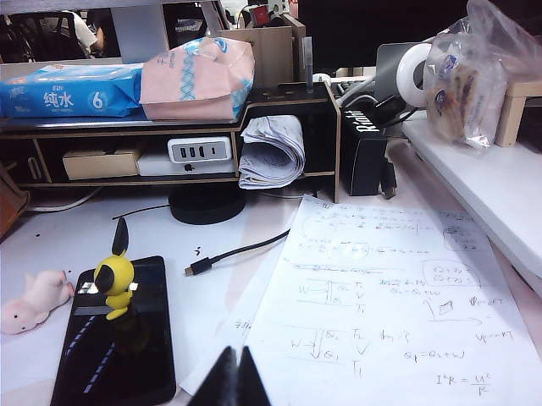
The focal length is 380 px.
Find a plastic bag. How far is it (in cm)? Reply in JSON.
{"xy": [474, 67], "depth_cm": 45.5}
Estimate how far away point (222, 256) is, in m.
0.392
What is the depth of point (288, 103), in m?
0.518
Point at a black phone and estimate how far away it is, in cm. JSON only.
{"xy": [118, 347], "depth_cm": 29.3}
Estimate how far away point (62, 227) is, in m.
0.482
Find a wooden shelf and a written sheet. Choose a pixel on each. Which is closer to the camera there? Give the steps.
Wooden shelf: at (169, 127), depth ≈ 46.2 cm
Written sheet: at (399, 313), depth ≈ 32.2 cm
Depths: 32.2 < 46.2
Closer to the camera: written sheet
